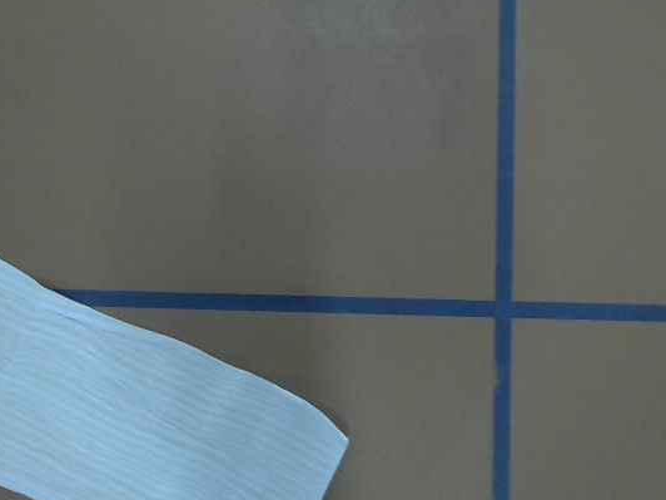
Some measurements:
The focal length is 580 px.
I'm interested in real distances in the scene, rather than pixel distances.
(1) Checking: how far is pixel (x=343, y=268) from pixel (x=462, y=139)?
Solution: It's about 10.3 centimeters.
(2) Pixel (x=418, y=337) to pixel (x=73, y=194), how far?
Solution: Approximately 22.1 centimeters.
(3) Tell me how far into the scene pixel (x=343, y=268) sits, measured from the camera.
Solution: Maybe 33.8 centimeters.
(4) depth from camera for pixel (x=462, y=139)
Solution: I'd estimate 34.1 centimeters.
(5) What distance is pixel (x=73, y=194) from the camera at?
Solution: It's roughly 34.7 centimeters from the lens.
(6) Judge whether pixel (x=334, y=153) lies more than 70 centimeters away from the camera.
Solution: No.
